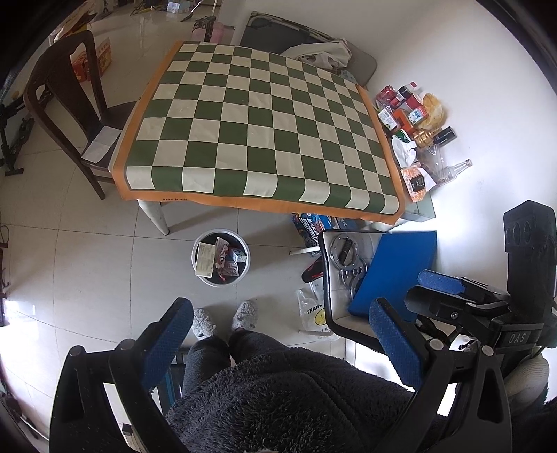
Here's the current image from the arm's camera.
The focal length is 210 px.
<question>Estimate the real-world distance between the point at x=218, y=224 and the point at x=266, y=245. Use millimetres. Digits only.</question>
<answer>310</answer>
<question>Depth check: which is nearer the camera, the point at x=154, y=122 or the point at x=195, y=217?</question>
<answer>point at x=154, y=122</answer>
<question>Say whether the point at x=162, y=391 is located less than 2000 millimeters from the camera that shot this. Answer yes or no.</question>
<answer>Yes.</answer>
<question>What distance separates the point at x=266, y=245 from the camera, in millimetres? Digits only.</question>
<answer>1283</answer>
